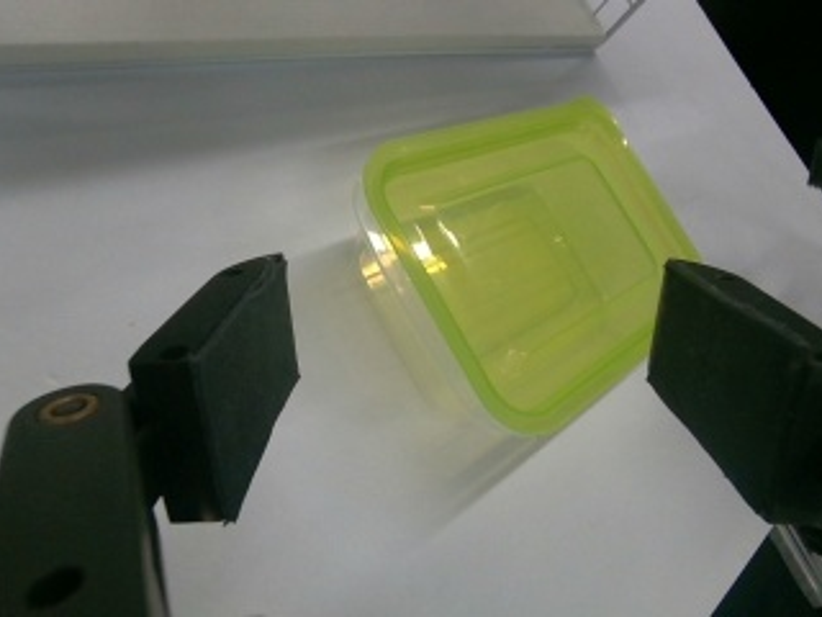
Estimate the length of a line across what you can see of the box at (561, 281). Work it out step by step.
Physical size: about 11.2 cm
Opposite edges: (450, 129), (627, 371)
Size in the image = sqrt((627 - 450)^2 + (371 - 129)^2) = 300 px
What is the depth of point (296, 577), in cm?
17.0
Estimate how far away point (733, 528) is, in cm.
27.6
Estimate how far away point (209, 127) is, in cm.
21.5
